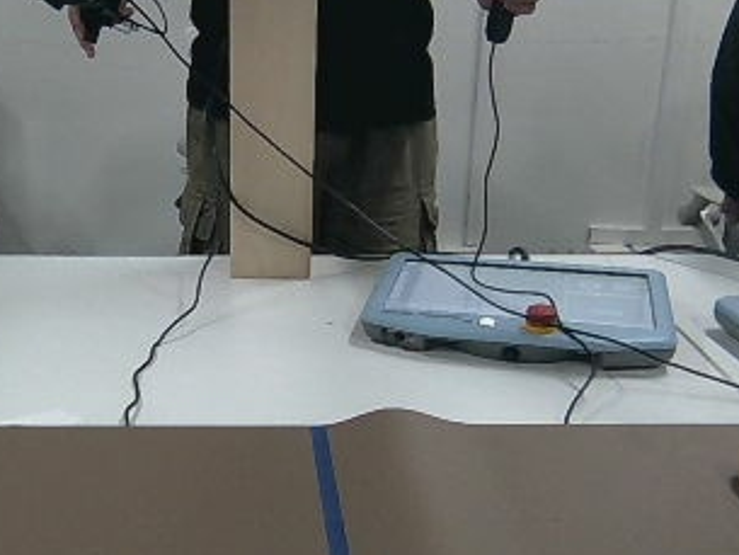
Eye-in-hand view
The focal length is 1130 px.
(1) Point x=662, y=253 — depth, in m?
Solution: 1.45
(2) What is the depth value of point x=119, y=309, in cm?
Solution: 119
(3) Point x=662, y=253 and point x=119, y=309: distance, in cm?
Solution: 68
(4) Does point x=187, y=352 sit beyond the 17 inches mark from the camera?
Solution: yes
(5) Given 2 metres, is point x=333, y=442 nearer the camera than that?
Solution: yes
